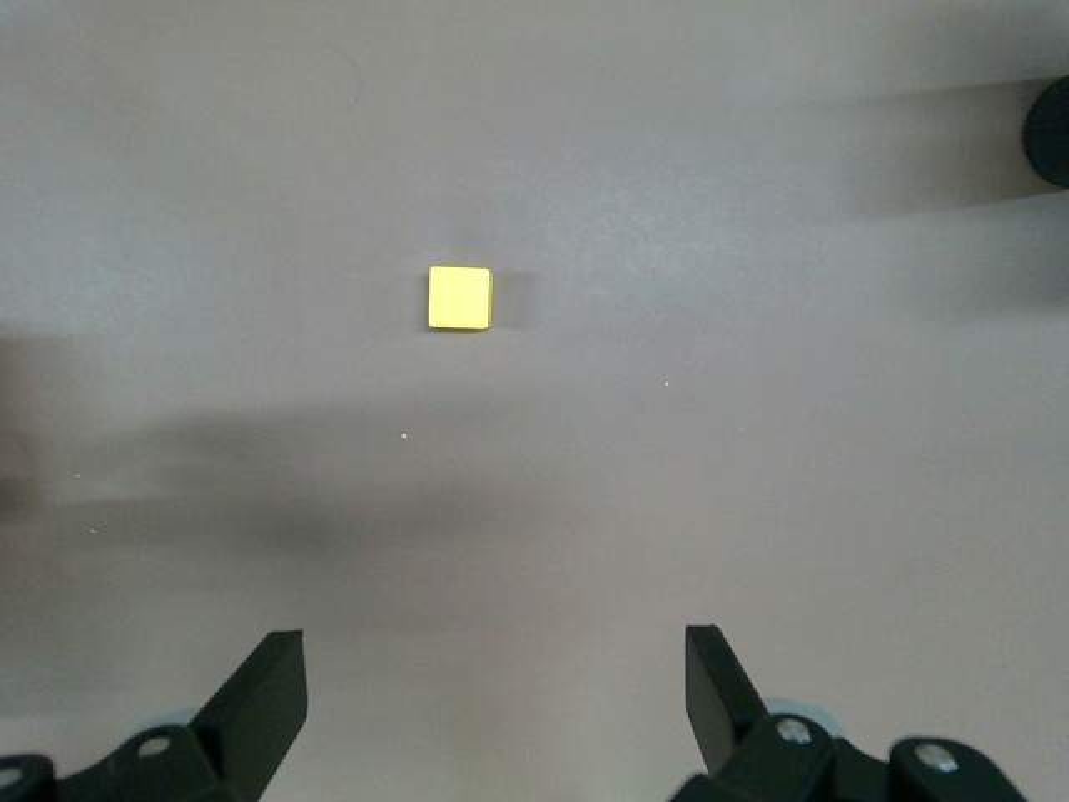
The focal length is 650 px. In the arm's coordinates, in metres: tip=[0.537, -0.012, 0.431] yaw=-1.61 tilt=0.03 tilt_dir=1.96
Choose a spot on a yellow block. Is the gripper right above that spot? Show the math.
Yellow block: pixel (461, 291)
Where the gripper would land: (535, 407)
Error right in the image ~ -0.057 m
Error up in the image ~ 0.104 m
Image right, in the arm's axes = (cos(yaw), sin(yaw)) = (cos(-1.61), sin(-1.61)) = (-0.039, -0.999)
Image up, in the arm's axes = (-sin(yaw), cos(yaw)) = (0.999, -0.039)
Move = error right * image right + error up * image up = -0.057 * (-0.039, -0.999) + 0.104 * (0.999, -0.039) = (0.106, 0.053) m
New position = tip + move = (0.537, -0.012) + (0.106, 0.053) = (0.643, 0.041) m
Distance to move = sqrt(0.106**2 + 0.053**2) = 0.119 m
Lined up (within 0.02 m)? 0.119 >= 0.02, so no
